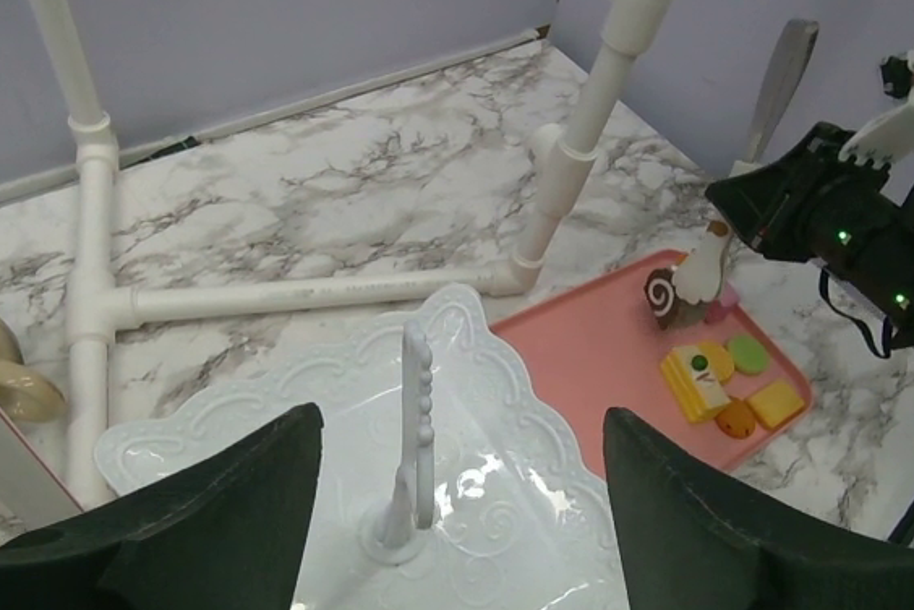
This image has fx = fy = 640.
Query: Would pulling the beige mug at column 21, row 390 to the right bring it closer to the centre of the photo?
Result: yes
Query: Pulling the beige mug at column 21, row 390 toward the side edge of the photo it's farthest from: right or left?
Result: right
